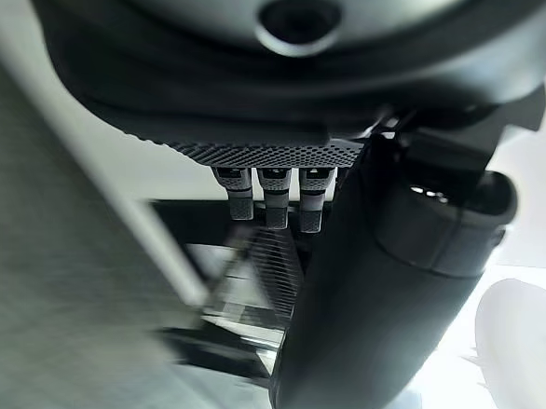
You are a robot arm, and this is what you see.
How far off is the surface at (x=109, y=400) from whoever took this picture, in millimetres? 747 millimetres
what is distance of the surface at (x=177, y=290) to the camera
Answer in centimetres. 96.2 centimetres
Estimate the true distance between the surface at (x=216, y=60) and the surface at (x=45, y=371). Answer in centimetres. 82.9 centimetres
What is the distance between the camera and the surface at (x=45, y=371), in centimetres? 61.5 centimetres
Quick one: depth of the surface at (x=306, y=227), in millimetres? 205 millimetres
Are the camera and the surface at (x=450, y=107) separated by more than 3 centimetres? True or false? true
